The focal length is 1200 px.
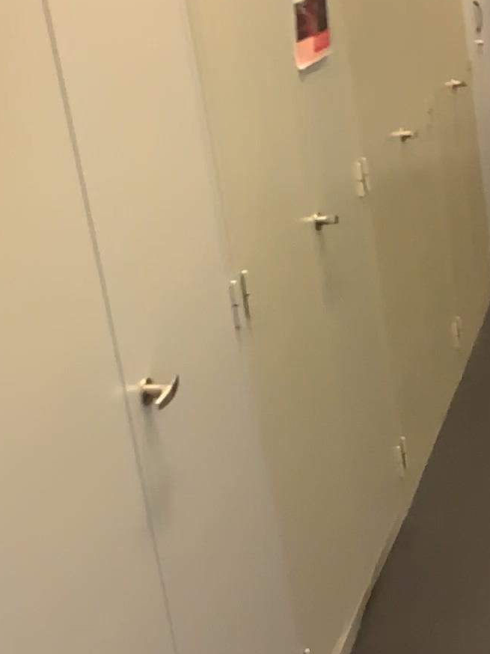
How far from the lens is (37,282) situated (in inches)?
60.9

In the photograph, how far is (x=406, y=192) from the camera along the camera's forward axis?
12.1 ft

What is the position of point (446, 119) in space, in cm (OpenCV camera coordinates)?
(76, -78, 450)

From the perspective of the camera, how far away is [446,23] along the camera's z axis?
4.90 metres

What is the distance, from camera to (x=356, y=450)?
118 inches

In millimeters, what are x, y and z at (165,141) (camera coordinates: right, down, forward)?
(-131, -305, 1970)

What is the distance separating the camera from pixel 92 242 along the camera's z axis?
1.71 meters

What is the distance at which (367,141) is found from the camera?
3.26m

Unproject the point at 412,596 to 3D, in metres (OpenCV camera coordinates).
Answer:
(0.40, 0.64, 2.94)

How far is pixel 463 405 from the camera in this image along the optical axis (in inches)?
158

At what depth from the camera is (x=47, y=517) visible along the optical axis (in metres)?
1.55

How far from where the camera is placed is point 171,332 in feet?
6.42
